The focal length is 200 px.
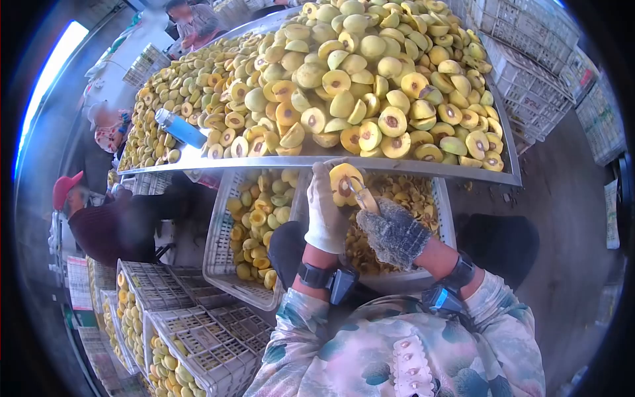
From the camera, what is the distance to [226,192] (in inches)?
29.44

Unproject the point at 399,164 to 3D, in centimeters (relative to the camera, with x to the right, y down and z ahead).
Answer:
(15.2, -8.1, 38.6)

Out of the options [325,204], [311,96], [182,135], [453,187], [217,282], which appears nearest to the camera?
[325,204]

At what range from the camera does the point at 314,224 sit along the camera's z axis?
1.010 ft

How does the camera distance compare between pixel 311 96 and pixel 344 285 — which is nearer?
pixel 344 285

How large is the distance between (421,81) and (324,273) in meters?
0.433

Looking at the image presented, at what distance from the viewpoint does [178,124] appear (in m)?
0.522

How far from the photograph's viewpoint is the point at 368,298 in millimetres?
410

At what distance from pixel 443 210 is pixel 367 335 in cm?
42.6

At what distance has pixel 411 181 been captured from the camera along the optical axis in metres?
0.641

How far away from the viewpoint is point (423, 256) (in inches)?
9.37

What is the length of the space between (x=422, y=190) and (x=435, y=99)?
32.2 cm

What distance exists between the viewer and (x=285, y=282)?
1.373ft

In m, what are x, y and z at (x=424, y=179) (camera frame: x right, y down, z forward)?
(0.343, -0.088, 0.628)

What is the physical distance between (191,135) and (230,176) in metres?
0.241

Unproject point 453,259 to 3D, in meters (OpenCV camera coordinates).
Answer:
(0.178, 0.075, 0.231)

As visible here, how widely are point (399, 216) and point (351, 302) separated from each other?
250 mm

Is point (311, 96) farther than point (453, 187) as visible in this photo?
No

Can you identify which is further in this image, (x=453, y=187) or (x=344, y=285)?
(x=453, y=187)

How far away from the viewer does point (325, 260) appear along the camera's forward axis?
310 mm

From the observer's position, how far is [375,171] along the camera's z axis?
2.366 ft

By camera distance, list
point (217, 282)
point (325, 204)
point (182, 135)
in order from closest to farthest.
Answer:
point (325, 204), point (182, 135), point (217, 282)

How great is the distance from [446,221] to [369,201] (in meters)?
0.371
